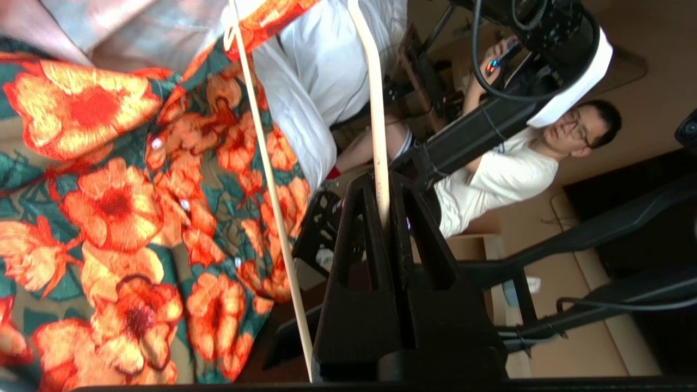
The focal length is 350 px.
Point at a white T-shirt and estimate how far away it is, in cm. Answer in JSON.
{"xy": [514, 167], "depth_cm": 129.4}
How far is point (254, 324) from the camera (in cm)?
50.6
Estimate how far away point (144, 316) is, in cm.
37.2
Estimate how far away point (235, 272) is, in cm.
48.9
